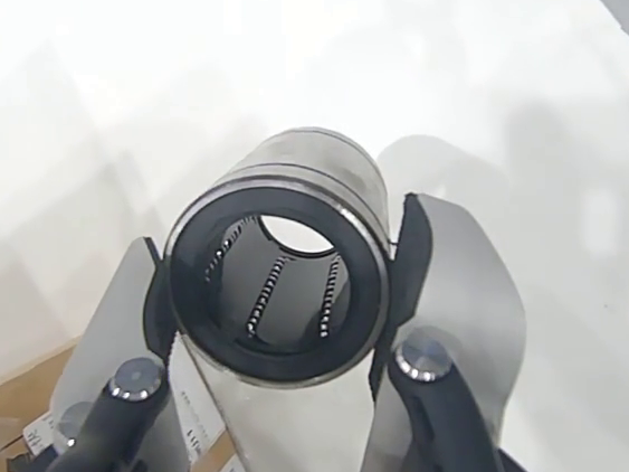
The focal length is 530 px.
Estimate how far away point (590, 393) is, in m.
0.265
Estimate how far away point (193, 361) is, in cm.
35.4
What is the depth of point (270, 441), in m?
0.345
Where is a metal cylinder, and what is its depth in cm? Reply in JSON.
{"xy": [280, 256], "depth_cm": 14.5}
